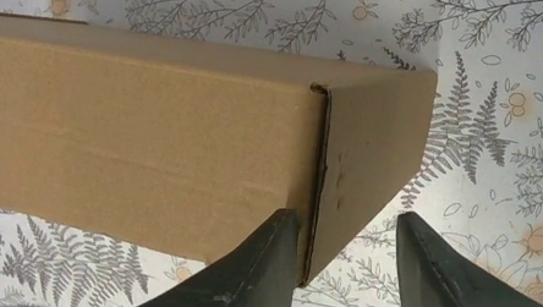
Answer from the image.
**depth from camera for the point at (x=243, y=294)
Measure in centimetres.**
8.8 cm

**Give me the range from the camera to the point at (x=129, y=225). Measure in centimetres.**
17.9 cm

**Order the point at (x=65, y=55) and the point at (x=237, y=91) by distance to the camera: which is closest?**
The point at (x=237, y=91)

**How far back from the lens is the point at (x=78, y=221)? Measure in centimetres.**
18.8 cm

**Depth check: is the point at (x=475, y=141) in front of the point at (x=91, y=171) from the camera's point of view? Write 1 for yes and 0 for no.**
0

